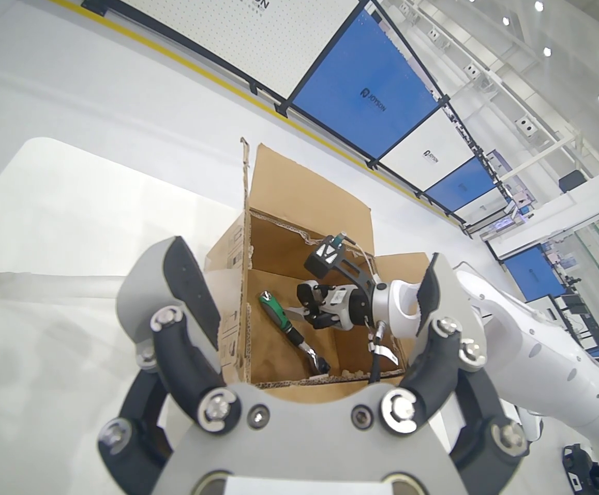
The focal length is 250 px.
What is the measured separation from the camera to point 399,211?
3126mm

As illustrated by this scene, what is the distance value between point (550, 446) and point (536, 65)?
24.916ft

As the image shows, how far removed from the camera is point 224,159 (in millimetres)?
1569

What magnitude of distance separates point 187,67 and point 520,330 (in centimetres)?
238.4

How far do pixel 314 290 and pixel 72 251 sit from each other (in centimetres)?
36.2

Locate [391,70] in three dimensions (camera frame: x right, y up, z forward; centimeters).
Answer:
(85.8, 165.7, 219.3)

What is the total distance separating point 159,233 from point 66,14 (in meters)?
1.986

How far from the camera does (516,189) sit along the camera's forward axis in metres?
5.144

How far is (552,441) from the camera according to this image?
108.90 inches

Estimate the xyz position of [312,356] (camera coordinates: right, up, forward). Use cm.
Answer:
(2.6, -21.1, 47.7)

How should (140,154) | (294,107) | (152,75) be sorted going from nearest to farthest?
(140,154)
(152,75)
(294,107)

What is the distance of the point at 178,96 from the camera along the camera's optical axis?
1.582 m

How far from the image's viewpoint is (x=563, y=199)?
16.046 ft

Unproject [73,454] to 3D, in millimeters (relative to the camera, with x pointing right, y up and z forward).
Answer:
(-242, -221, 250)

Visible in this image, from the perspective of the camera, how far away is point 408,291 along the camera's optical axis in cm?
33.4

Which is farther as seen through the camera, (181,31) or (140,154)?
(181,31)

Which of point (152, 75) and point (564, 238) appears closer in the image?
point (152, 75)

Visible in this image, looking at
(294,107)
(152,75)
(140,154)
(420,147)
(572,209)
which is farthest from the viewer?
(572,209)

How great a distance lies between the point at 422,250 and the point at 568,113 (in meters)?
6.103

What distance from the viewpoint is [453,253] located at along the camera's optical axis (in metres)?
3.711

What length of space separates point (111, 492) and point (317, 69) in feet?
8.640

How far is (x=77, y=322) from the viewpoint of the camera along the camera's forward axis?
0.309m

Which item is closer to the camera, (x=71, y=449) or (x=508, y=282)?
(x=71, y=449)
